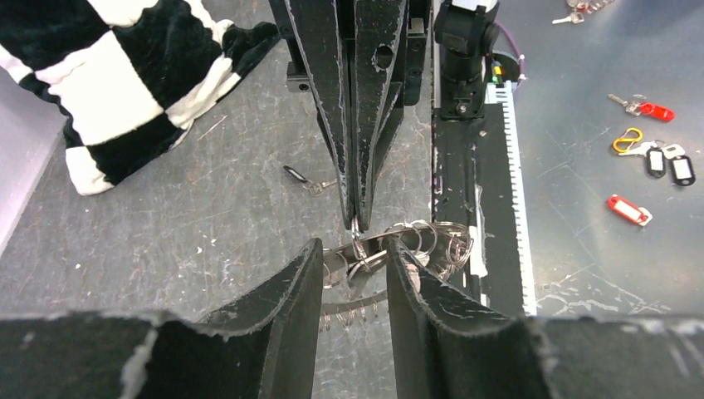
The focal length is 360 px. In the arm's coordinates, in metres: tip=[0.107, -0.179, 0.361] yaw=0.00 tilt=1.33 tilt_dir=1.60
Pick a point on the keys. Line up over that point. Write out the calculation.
Keys: at (297, 174)
Spot straight below the gripper: (395, 330)
Gap right in the image ≈ -0.143 m
Gap up in the image ≈ 0.237 m
Image right, in the arm's axes = (cos(yaw), sin(yaw)) = (cos(0.00), sin(0.00)) = (1.000, 0.000)
Image up, in the arm's axes = (-sin(yaw), cos(yaw)) = (0.000, 1.000)
Move = gap right × image right + gap up × image up = -0.143 × (1.000, 0.000) + 0.237 × (0.000, 1.000) = (-0.143, 0.237) m
New position = tip + move = (0.107, -0.179) + (-0.143, 0.237) = (-0.036, 0.058) m
Distance to move = √((-0.143)² + 0.237²) = 0.277 m
Lined up before the move (within 0.02 m)? 0.277 ≥ 0.02, so no
